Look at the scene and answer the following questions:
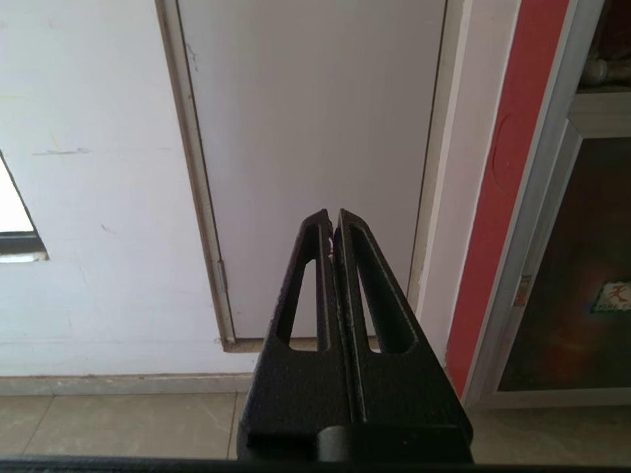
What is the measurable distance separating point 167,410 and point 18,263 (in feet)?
2.076

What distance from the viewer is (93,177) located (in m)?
0.999

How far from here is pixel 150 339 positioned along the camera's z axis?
1.298m

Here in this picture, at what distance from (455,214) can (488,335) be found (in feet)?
0.951

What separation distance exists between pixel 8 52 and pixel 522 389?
1.439 meters

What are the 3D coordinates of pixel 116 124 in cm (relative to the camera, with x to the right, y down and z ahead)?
(-44.1, -24.8, 92.6)

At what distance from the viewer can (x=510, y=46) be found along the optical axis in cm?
83.0

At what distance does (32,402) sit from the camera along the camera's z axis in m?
1.372

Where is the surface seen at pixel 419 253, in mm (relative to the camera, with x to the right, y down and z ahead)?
(274, 45, 1145)

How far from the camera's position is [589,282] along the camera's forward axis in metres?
0.929

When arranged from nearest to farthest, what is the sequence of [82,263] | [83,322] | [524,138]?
[524,138], [82,263], [83,322]

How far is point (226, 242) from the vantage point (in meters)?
1.135

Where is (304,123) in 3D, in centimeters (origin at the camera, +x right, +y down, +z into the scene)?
(-2.5, -25.0, 95.6)

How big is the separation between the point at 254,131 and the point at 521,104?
0.539 m

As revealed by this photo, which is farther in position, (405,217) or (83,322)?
(83,322)

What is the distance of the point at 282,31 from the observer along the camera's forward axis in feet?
2.791

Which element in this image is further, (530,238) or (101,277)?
(101,277)

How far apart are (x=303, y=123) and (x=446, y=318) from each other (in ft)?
2.225

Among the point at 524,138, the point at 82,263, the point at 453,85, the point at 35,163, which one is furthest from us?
the point at 82,263

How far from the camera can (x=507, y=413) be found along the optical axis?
1.281 metres

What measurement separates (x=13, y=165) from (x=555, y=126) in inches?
44.95

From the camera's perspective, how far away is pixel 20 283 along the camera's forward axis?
1167mm
